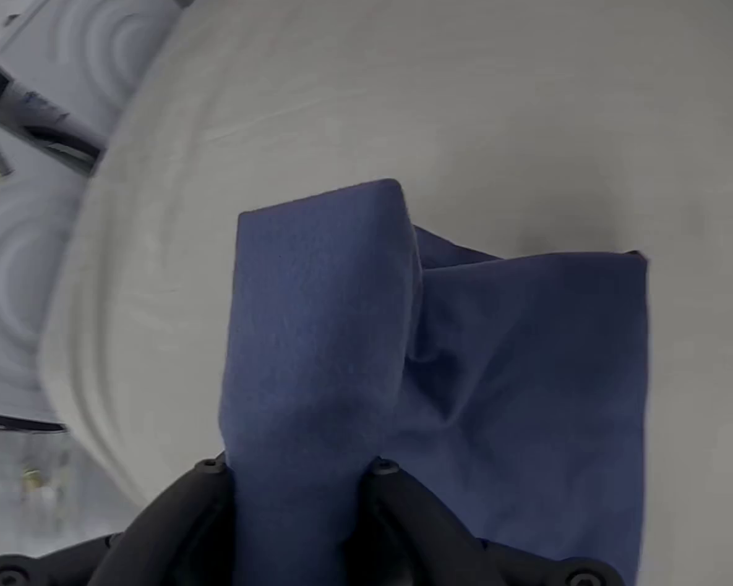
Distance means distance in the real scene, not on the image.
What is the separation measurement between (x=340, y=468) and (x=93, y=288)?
0.428 metres

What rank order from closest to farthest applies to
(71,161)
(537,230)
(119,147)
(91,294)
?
(537,230), (91,294), (119,147), (71,161)

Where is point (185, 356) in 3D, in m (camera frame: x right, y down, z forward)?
(-0.148, 0.054, 0.260)

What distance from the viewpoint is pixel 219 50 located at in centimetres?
40.7

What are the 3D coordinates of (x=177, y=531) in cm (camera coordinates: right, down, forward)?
(-3.7, 5.1, 5.5)

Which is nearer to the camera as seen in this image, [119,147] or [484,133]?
[484,133]

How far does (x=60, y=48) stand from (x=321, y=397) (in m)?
0.901

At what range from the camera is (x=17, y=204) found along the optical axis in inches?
16.30

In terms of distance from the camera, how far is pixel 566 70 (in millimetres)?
209

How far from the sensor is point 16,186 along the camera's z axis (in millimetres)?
408

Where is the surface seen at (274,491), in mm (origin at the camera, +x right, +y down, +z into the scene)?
(-22, 52, 79)

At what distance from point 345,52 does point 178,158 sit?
22.3cm

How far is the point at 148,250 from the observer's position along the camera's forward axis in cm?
31.8

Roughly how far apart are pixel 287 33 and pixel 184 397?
16.80 inches

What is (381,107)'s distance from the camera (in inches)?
10.09

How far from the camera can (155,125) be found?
40.4 cm

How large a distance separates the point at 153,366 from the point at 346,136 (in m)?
0.262

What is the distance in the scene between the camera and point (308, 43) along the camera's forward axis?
323 mm

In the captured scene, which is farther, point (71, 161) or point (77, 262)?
point (71, 161)

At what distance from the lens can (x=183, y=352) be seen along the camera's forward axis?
0.262m

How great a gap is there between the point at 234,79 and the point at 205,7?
0.443 m

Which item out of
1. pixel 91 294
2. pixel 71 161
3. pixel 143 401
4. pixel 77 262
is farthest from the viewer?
pixel 71 161
